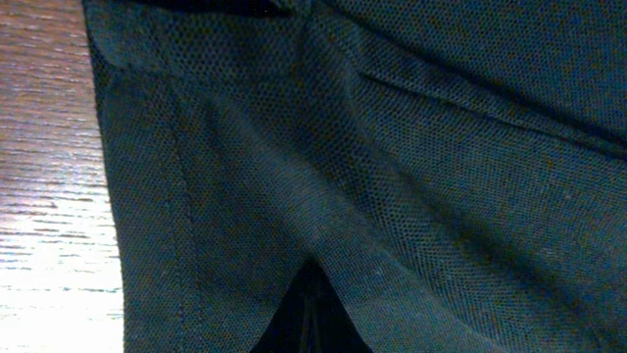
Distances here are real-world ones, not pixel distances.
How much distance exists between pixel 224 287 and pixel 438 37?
0.291ft

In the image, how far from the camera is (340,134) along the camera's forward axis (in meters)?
0.080

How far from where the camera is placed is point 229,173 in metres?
0.084

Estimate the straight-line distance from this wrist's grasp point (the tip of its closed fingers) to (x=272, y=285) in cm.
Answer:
1.2

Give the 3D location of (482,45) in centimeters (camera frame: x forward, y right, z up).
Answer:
(7.6, 4.0, 3.2)

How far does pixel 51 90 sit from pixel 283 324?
0.245ft

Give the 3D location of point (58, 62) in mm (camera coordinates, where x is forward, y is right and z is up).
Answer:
(71, -58, 26)

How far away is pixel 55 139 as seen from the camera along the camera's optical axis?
0.255 ft

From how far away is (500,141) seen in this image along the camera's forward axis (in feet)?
0.274

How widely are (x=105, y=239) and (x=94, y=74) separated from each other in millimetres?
46

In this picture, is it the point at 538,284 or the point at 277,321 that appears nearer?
the point at 277,321

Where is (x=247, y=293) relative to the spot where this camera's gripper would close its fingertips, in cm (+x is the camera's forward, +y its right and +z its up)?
(0.1, -2.0, -0.1)

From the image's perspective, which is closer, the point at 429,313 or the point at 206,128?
the point at 206,128

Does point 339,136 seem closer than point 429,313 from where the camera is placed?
Yes

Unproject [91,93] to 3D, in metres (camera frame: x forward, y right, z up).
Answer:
(0.074, -0.053, 0.020)

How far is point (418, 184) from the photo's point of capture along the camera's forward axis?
0.289ft

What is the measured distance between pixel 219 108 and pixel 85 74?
0.101 feet

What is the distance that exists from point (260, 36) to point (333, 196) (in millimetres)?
42

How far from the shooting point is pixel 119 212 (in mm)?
84

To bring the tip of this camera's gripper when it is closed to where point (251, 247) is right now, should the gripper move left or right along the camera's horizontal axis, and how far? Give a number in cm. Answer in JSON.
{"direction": "left", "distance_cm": 1.7}

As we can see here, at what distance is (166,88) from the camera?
0.074 m

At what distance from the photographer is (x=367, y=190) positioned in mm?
83

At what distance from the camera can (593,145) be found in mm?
86

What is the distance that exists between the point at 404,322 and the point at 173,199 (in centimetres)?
8.0
